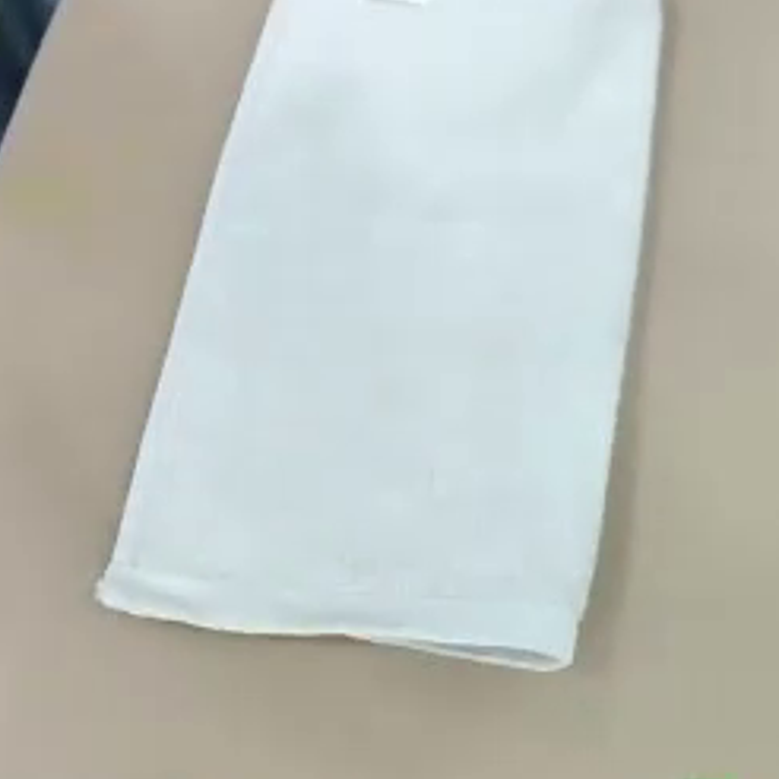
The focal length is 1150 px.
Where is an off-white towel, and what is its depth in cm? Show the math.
Pixel: (378, 448)
Opposite edges: (198, 250), (628, 311)
Span in pixels = √((628 − 198)² + (311 − 250)²) = 434 px
Real span ≈ 17.8 cm
Distance from the camera = focal length × real span ÷ span in pixels = 1150 × 17.8 ÷ 434 = 47.2 cm
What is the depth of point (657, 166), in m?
0.475
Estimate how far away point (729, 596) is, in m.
0.418
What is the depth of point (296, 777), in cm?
39.4
